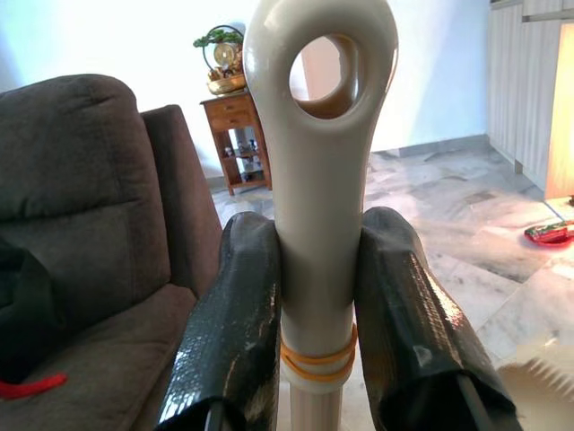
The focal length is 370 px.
Depth to the point at column 322, row 122, please. (Unit: cm) approx. 6.7 cm
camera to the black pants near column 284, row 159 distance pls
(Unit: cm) no black pants visible
distance from the broom handle near column 318, row 180 to the point at column 352, row 256, in cm? approx. 2.1 cm
